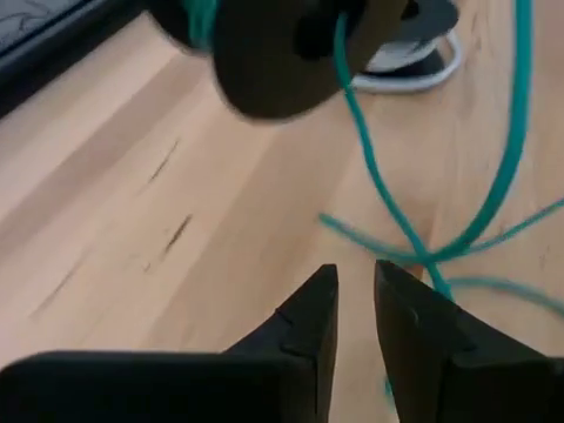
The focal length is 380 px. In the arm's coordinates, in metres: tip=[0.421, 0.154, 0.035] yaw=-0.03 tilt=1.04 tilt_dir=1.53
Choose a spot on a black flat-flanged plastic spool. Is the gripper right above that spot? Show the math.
Black flat-flanged plastic spool: pixel (274, 33)
Where the gripper would land: (348, 332)
Error right in the image ≈ -0.022 m
Error up in the image ≈ 0.025 m
Image right, in the arm's axes = (cos(yaw), sin(yaw)) = (cos(-0.03), sin(-0.03)) = (1.000, -0.030)
Image up, in the arm's axes = (-sin(yaw), cos(yaw)) = (0.030, 1.000)
Move = error right * image right + error up * image up = -0.022 * (1.000, -0.030) + 0.025 * (0.030, 1.000) = (-0.021, 0.026) m
Target = tip + move = (0.421, 0.154) + (-0.021, 0.026) = (0.400, 0.180) m
Distance to move = sqrt((-0.021)^2 + 0.026^2) = 0.033 m
Lined up (within 0.02 m)? 0.033 >= 0.02, so no
